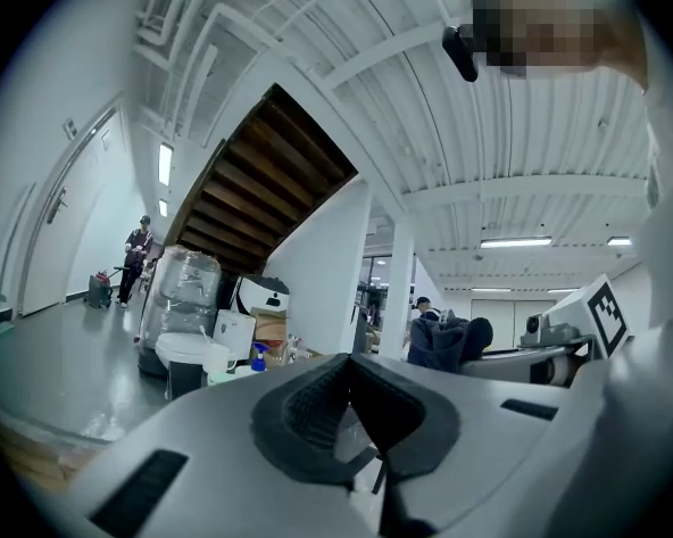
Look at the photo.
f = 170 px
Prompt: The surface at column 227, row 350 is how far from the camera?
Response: 52.1 cm from the camera.

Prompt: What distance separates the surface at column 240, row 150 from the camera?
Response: About 136.0 cm.

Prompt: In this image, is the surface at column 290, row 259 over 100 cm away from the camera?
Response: Yes.

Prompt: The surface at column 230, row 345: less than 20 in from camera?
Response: No.

